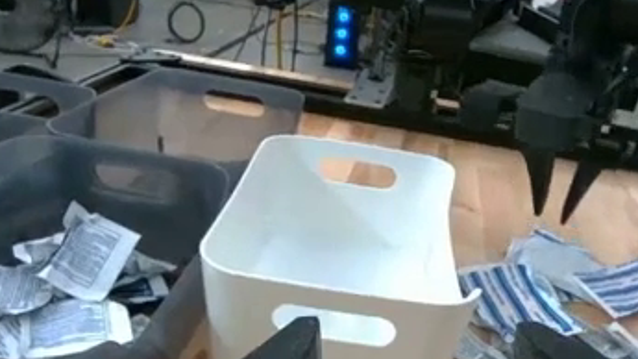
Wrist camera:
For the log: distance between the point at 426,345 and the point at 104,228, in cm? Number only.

19

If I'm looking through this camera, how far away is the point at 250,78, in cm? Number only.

84

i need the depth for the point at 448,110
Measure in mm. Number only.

796

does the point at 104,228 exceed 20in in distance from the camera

no

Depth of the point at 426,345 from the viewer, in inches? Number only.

11

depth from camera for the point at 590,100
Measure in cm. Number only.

40

